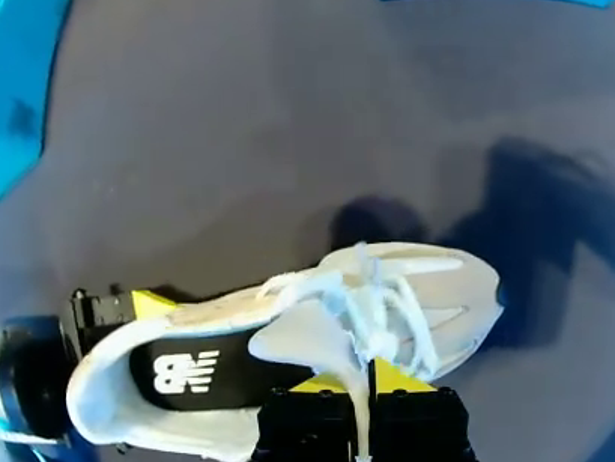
Point [125, 54] appears at a camera distance of 26.6 cm.
The z-distance from the camera to point [278, 226] is 23.7 cm.
The direct distance between point [363, 173] and point [477, 199] works out to 9.3 cm.
Along the camera's viewing axis, point [477, 199] is 22.3 cm out.
The straight-line distance between point [415, 166] and point [313, 133] is 8.3 cm.
Point [232, 157] is at a depth of 24.4 cm.
